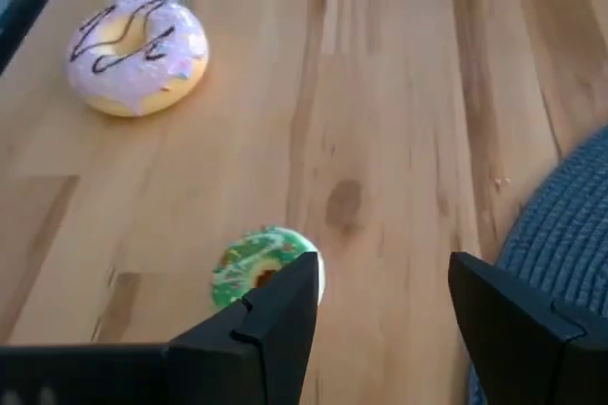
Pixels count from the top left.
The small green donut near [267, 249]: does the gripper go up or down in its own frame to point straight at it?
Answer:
down
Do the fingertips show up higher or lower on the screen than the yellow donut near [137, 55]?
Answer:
lower
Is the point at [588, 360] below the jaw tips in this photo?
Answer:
yes
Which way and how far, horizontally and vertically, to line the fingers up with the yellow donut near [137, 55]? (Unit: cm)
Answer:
13.6 left and 6.2 up
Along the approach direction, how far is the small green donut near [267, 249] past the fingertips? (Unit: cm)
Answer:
5.0
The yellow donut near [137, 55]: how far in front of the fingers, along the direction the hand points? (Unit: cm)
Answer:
13.0
